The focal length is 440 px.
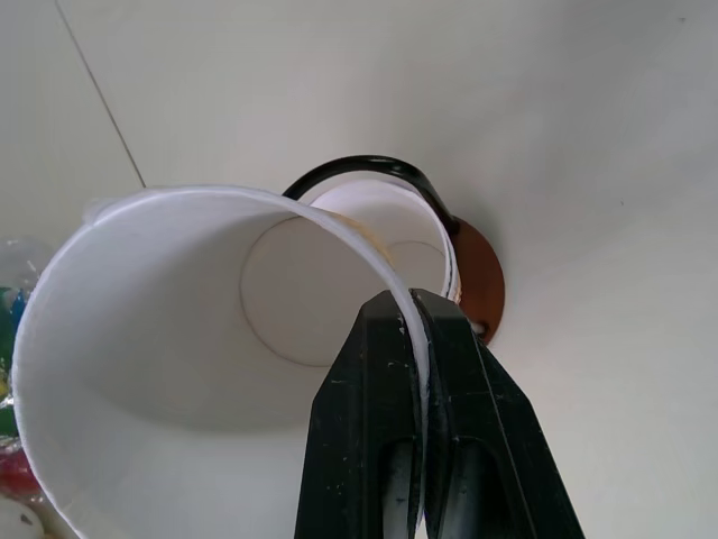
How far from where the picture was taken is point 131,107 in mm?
371

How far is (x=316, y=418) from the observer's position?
0.06 meters

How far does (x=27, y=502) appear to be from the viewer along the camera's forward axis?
329 millimetres

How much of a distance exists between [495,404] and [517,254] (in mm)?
205

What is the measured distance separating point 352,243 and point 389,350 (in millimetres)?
18

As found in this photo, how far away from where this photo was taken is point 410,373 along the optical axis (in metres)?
0.07

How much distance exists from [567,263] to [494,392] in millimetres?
204

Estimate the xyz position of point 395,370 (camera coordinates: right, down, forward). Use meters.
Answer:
(0.006, 0.015, 0.066)

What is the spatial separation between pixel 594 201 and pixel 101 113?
1.287 ft

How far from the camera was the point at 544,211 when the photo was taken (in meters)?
0.25

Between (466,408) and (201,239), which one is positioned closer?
(466,408)

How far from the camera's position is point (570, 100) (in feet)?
0.83

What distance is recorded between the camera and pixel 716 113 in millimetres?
226

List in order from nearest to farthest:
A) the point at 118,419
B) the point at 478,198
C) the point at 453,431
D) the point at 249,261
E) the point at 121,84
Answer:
the point at 453,431
the point at 118,419
the point at 249,261
the point at 478,198
the point at 121,84

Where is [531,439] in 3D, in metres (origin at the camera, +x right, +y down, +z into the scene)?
(0.023, 0.023, 0.059)

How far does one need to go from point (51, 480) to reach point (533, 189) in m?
0.25

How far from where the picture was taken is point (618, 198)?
0.781 ft

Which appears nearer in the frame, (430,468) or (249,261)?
(430,468)

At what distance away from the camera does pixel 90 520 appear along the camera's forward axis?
7.8 centimetres

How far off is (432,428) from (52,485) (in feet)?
0.22

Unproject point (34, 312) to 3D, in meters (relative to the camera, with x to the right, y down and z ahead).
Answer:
(-0.053, 0.007, 0.072)

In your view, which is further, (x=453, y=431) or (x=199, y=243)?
(x=199, y=243)

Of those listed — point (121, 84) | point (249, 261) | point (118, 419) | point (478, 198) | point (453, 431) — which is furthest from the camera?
point (121, 84)
